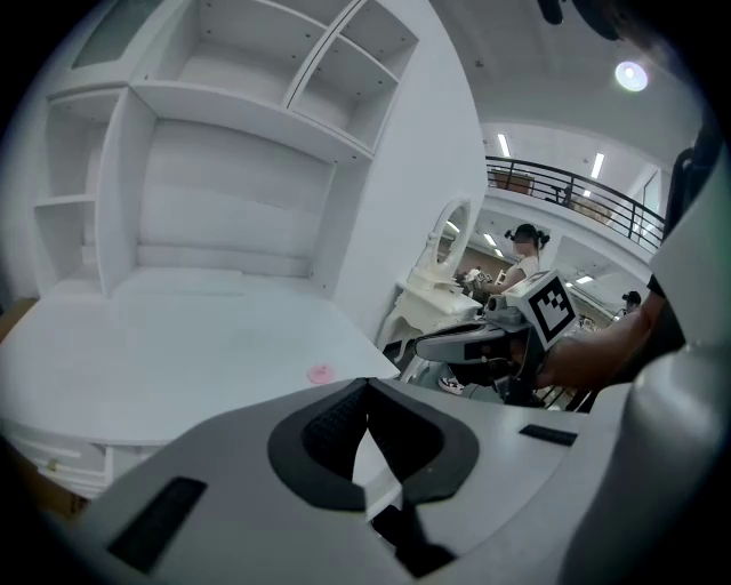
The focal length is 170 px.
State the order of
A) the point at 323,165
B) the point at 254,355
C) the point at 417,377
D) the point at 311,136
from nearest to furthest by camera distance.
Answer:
the point at 254,355
the point at 311,136
the point at 323,165
the point at 417,377

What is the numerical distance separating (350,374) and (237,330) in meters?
0.27

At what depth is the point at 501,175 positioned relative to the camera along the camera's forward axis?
2941mm

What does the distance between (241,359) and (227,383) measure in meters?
0.06

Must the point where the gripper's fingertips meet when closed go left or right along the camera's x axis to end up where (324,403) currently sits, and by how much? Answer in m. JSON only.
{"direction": "left", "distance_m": 0.026}

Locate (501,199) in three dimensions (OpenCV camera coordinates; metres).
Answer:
(3.021, -2.069, 2.916)

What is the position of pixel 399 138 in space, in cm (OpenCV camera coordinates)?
(18.4, -81.6, 72.0)

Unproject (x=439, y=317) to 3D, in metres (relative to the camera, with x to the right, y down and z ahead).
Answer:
(0.480, 0.151, 1.049)

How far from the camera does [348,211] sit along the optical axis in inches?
21.86

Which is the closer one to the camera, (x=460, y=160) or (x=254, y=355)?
(x=254, y=355)

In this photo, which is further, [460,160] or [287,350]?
[460,160]

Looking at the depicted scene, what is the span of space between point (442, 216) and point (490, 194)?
10.682 feet

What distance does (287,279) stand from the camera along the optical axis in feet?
2.26

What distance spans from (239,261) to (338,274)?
0.39 meters

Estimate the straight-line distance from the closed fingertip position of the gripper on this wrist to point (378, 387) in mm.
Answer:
16

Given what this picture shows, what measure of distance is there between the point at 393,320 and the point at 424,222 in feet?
2.54

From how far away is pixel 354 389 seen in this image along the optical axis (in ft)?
0.30

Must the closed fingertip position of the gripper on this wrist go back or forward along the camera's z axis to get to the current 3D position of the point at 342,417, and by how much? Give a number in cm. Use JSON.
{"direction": "back", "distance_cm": 3.7}

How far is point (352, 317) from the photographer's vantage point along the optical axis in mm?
1144

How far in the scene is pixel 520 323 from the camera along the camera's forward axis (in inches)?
5.96

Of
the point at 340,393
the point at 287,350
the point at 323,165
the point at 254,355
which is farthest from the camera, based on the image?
the point at 323,165

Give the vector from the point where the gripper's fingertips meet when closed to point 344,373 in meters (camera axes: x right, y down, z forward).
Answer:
(-0.050, 0.115, 0.234)

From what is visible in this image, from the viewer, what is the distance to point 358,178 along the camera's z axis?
519 millimetres

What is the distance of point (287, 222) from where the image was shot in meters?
0.63

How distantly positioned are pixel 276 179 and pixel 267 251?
0.920 ft

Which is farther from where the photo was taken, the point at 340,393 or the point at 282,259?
the point at 282,259

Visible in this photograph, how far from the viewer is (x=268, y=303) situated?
483 mm
